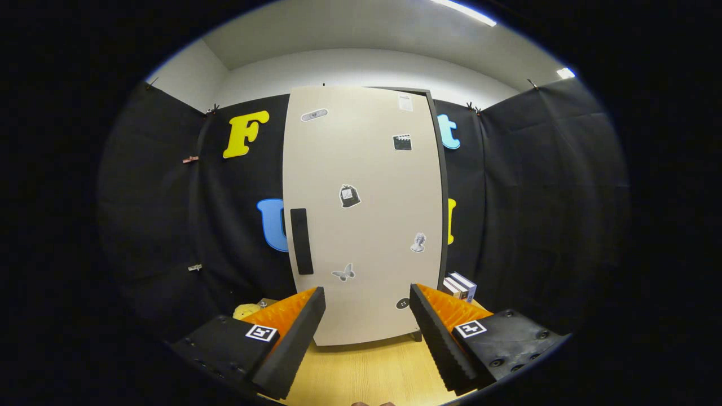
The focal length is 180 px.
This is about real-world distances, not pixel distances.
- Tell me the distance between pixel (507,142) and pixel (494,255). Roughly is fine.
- roughly 723 mm
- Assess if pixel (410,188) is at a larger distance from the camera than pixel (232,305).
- no
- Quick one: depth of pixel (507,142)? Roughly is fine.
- roughly 713 mm
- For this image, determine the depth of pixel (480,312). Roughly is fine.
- roughly 82 mm
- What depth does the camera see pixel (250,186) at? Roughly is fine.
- roughly 736 mm
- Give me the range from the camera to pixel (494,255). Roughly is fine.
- roughly 824 mm
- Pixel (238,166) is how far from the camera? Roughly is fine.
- roughly 726 mm
